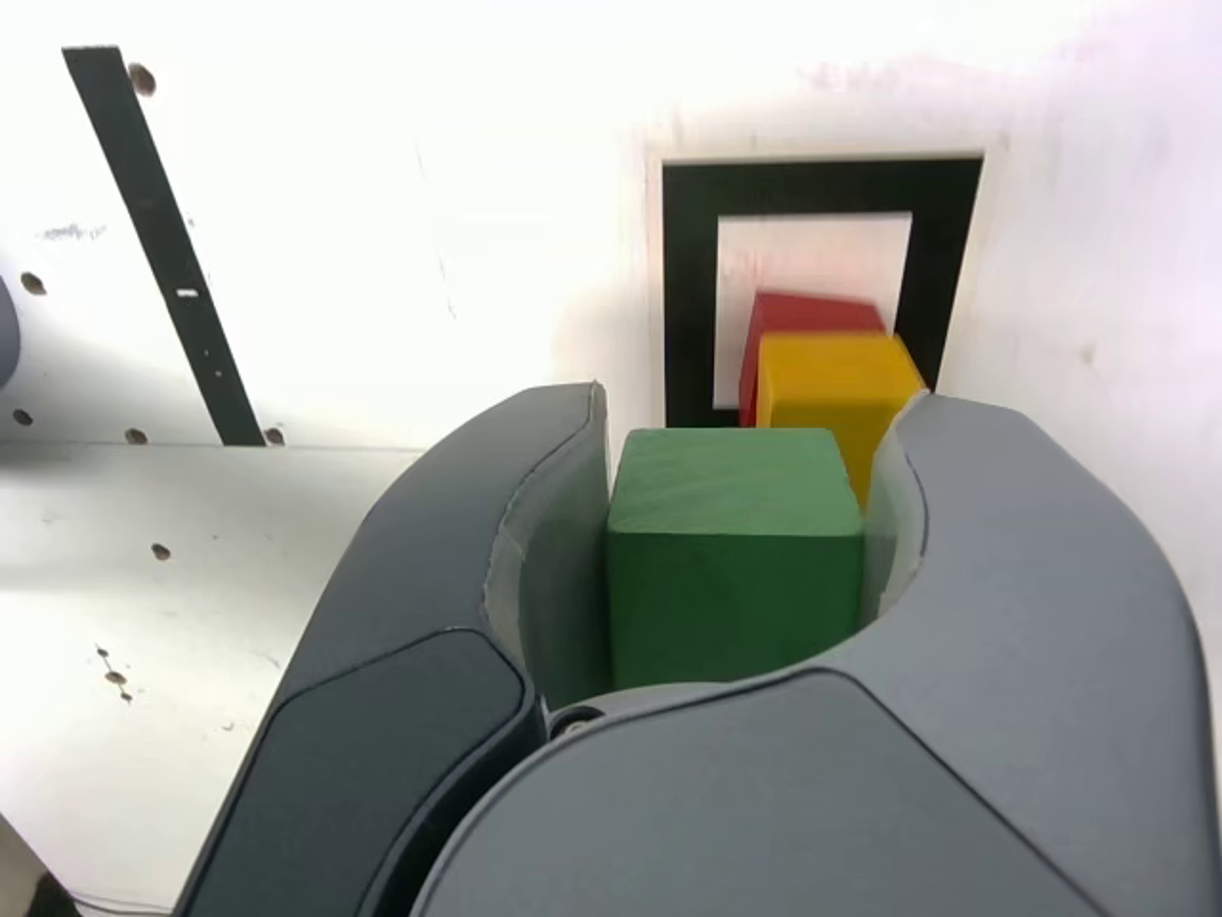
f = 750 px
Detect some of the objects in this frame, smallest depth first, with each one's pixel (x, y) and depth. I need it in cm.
yellow cube: [850, 384], 19.4 cm
red cube: [772, 312], 24.4 cm

